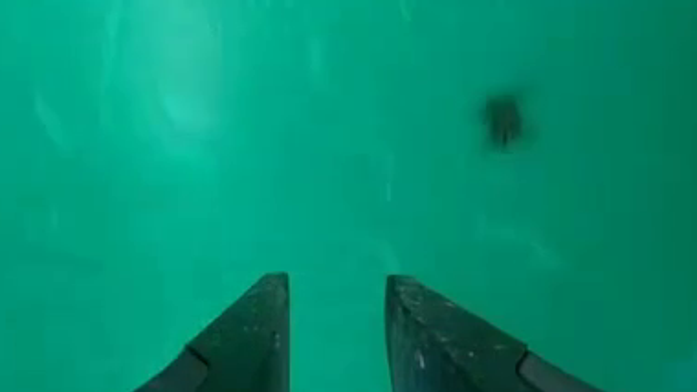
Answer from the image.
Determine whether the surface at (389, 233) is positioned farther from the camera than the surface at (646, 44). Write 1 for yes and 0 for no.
0
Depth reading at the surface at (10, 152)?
19.6 cm
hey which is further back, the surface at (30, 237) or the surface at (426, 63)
the surface at (426, 63)
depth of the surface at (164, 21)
21.6 cm
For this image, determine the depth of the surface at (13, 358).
20.0 cm
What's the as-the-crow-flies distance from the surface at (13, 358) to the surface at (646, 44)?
32.6 cm
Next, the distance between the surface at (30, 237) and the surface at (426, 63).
17.6 cm
